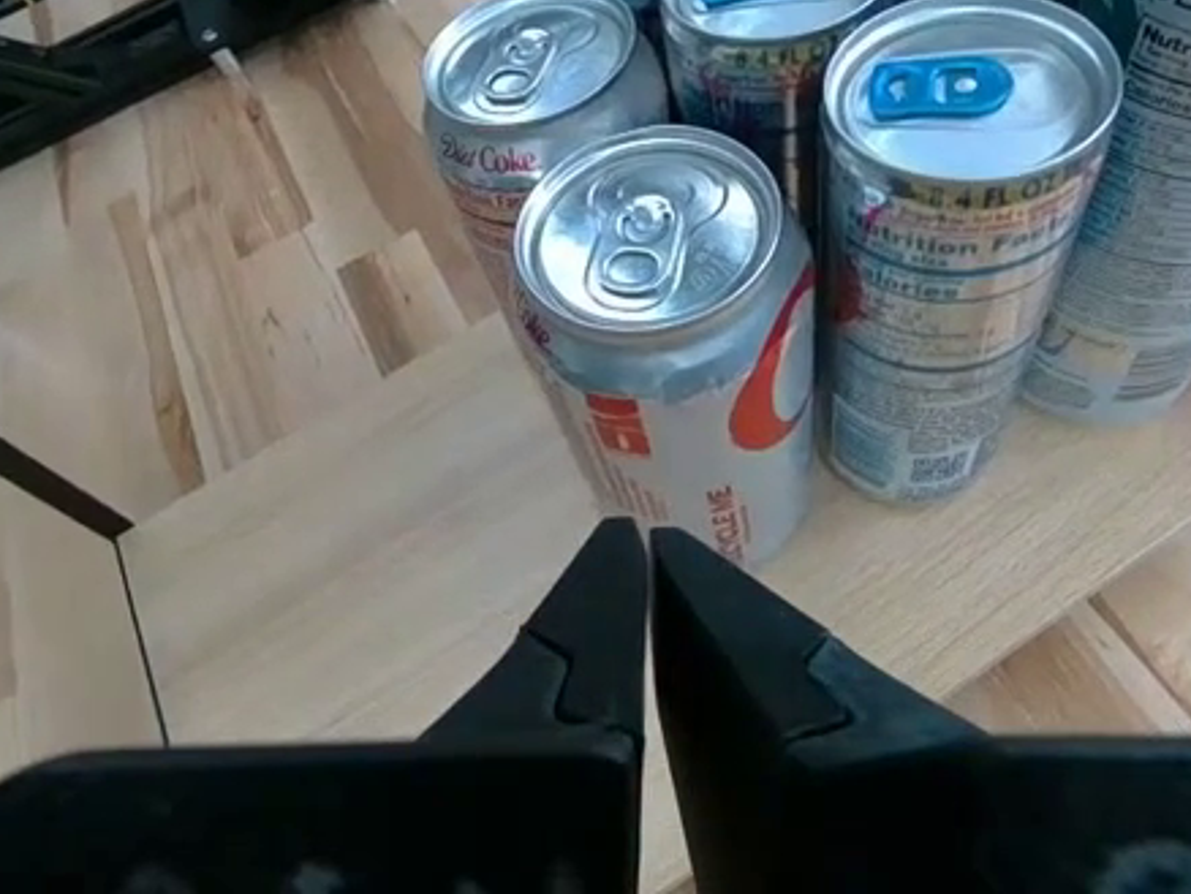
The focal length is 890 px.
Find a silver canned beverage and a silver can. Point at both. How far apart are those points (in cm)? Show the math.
Silver canned beverage: pixel (662, 251), depth ≈ 17.3 cm
Silver can: pixel (972, 88), depth ≈ 16.2 cm
Offset in the image plane ≈ 6.3 cm
Depth offset = 17.3 - 16.2 = 1.1 cm
Distance = √(offset in the image plane² + depth offset²) = √(6.3² + 1.1²) = 6.4 cm
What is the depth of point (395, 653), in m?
0.273
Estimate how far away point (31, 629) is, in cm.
36.1
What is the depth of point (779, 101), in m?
0.190
